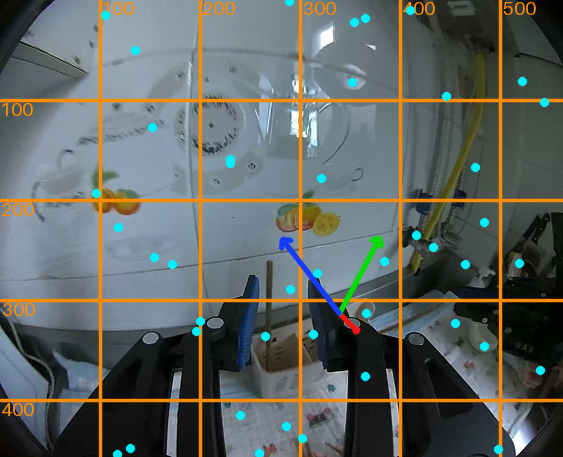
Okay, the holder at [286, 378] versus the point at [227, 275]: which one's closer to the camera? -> holder at [286, 378]
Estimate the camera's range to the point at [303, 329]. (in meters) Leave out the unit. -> 0.281
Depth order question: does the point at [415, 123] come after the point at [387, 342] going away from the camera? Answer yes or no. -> Yes
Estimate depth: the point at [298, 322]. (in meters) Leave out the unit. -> 0.273
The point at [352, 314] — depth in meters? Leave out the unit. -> 0.317
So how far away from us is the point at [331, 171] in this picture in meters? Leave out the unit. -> 0.273
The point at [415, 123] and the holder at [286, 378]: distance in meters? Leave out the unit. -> 0.440
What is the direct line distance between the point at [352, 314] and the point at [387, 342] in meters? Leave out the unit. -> 0.277
